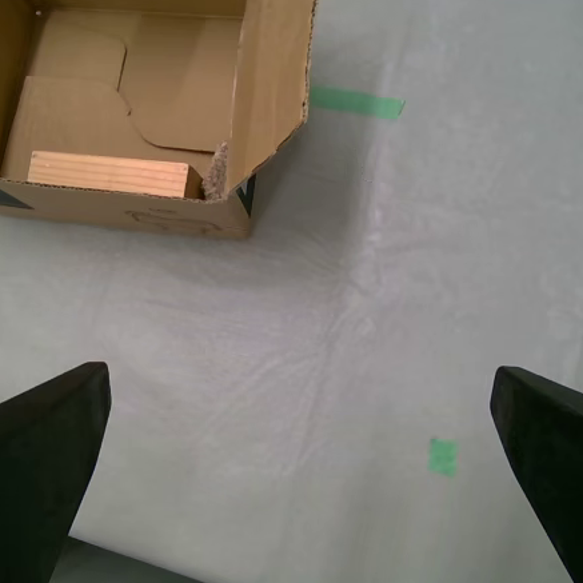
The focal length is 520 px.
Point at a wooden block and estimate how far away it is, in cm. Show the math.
Position in the image: (51, 168)
Edges: (30, 167), (200, 182)
Apparent size = sqrt((200 - 30)^2 + (182 - 167)^2) = 171 px
True size: about 12.0 cm
Distance from the camera = focal length * true size / apparent size = 520 * 12.0 / 171 = 36.5 cm
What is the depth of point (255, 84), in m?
0.284
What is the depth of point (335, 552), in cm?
34.5
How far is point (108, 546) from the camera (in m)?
0.365
